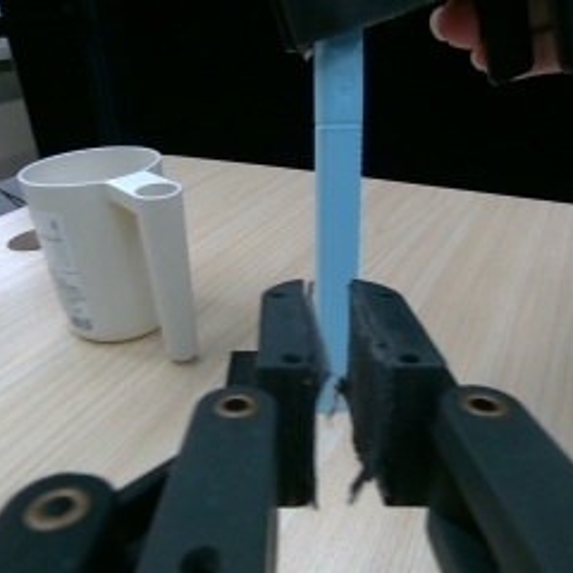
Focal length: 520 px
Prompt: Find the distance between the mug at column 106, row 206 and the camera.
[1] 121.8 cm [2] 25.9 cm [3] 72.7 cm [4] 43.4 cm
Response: [2]

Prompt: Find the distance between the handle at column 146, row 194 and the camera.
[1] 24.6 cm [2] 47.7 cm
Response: [1]

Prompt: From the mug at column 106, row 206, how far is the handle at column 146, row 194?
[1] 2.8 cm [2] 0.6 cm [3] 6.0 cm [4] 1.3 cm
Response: [1]

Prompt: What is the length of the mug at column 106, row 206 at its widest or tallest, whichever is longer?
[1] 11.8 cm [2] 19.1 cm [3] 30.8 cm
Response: [1]

